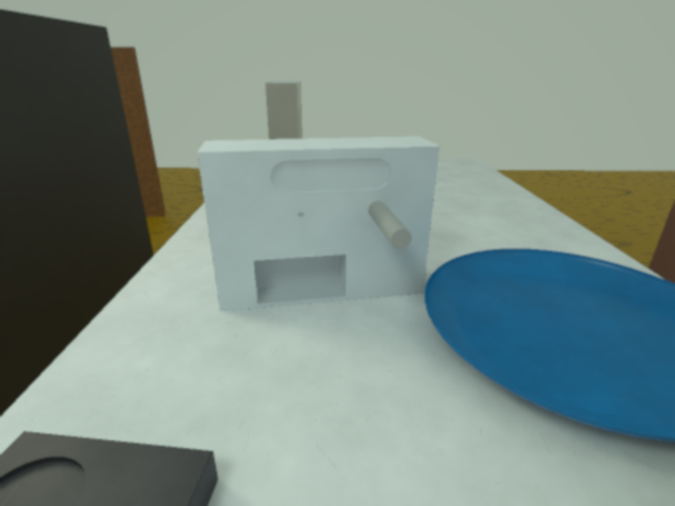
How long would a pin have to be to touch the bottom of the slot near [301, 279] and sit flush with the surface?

~3 cm

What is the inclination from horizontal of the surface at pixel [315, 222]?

~90°

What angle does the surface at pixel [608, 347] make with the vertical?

~90°

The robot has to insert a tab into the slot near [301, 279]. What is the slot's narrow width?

~5 cm

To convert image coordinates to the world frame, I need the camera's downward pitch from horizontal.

~25°

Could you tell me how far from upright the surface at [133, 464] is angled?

~90°

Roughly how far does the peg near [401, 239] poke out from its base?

~7 cm

